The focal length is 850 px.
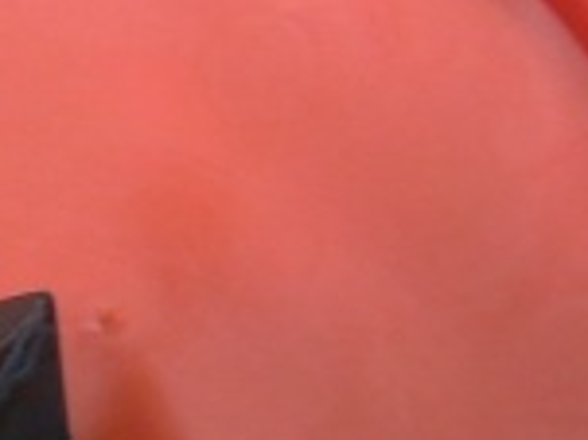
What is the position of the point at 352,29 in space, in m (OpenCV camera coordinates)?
(0.008, -0.025, 0.112)

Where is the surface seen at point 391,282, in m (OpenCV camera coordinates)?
(0.011, 0.007, 0.096)

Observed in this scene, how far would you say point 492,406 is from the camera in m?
0.088

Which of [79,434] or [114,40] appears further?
[114,40]

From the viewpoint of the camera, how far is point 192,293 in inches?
3.87

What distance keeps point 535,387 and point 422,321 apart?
0.046ft

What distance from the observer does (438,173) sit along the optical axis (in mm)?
101

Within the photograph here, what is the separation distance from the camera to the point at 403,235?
0.098m

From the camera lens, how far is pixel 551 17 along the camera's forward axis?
106mm

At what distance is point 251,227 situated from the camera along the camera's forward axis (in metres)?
0.101

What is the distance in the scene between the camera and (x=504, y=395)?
89 millimetres

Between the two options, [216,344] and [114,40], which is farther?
[114,40]

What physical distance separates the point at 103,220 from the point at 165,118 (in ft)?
0.051

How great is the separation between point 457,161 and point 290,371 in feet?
0.105

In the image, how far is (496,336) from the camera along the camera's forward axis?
0.092 m

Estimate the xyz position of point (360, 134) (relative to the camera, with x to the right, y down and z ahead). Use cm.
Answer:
(0.8, -1.0, 10.4)

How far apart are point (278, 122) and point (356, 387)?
3.5 cm

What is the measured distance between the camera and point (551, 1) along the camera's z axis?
10.6 cm

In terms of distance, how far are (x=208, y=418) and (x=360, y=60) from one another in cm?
4.9
